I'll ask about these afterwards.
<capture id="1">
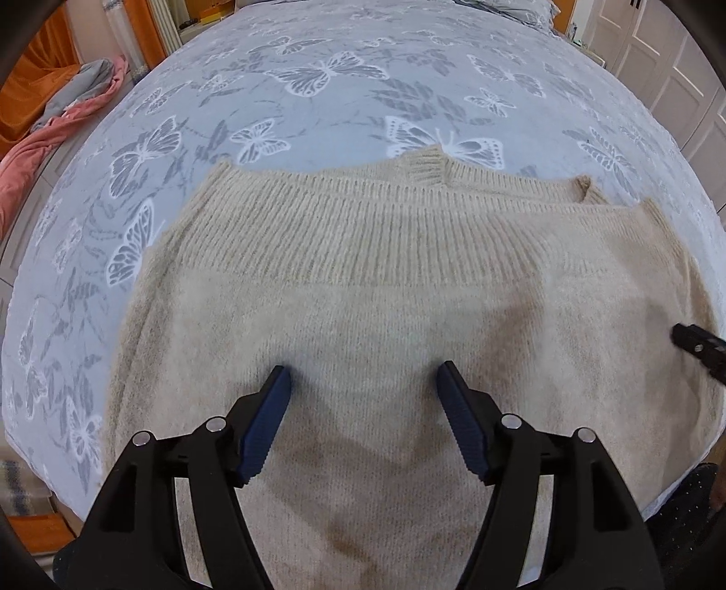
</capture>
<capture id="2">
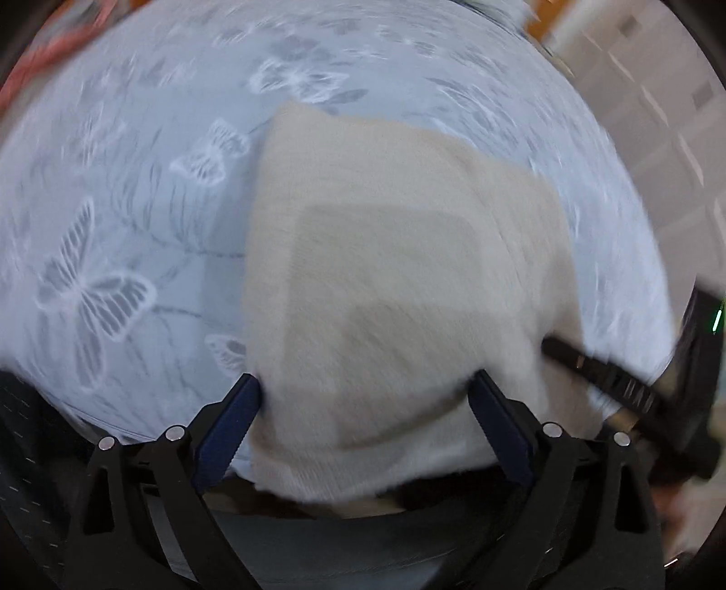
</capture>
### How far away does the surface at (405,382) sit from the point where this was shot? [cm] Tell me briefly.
Approximately 13.0 cm.

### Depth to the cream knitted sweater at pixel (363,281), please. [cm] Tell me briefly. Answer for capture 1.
Its depth is about 13.3 cm.

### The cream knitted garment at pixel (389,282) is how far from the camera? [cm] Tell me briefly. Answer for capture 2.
I'd say 14.2 cm.

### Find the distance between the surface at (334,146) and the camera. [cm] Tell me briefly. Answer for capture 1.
20.9 cm from the camera.

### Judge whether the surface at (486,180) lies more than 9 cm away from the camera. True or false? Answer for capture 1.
True

